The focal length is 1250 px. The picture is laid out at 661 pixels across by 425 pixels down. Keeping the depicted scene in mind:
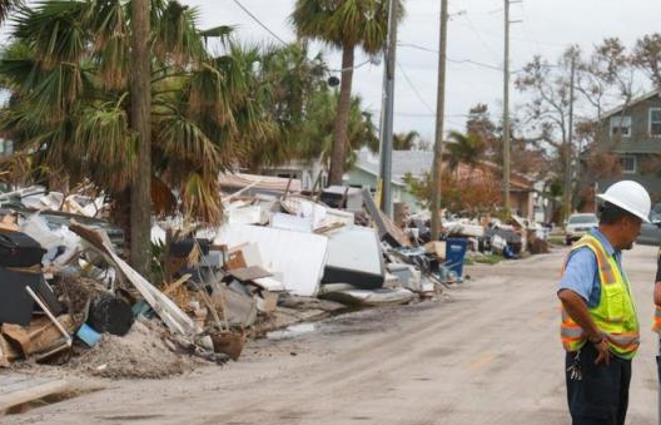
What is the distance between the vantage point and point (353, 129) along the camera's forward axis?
65.2m

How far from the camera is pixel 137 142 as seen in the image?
17.6 m

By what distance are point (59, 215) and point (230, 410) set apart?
8.81 m

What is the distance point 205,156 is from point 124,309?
12.1 feet

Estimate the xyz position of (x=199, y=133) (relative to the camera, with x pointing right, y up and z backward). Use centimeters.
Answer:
(-187, 113, -1794)

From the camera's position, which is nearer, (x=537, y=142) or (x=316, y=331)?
(x=316, y=331)

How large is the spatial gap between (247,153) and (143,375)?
22.7 feet

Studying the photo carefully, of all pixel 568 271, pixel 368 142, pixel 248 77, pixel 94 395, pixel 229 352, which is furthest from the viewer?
pixel 368 142

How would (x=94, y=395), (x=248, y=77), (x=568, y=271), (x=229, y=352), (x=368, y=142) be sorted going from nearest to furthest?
(x=568, y=271), (x=94, y=395), (x=229, y=352), (x=248, y=77), (x=368, y=142)

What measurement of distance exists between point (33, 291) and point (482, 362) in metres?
5.35

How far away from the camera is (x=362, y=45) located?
36596 millimetres

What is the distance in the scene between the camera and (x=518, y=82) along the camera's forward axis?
7511 cm

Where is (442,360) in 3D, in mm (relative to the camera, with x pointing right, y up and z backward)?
(1376, -1815, -15374)

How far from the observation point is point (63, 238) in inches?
682

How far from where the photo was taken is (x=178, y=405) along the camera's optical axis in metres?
11.6

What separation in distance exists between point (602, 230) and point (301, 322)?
14.7 metres

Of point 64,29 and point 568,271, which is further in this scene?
point 64,29

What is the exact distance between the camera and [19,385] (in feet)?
41.7

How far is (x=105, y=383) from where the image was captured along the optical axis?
44.6ft

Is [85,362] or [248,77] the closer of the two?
[85,362]

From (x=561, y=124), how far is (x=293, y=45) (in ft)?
106

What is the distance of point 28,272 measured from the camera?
47.6 feet

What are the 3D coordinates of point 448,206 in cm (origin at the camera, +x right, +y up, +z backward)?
(498, 26, -5278)
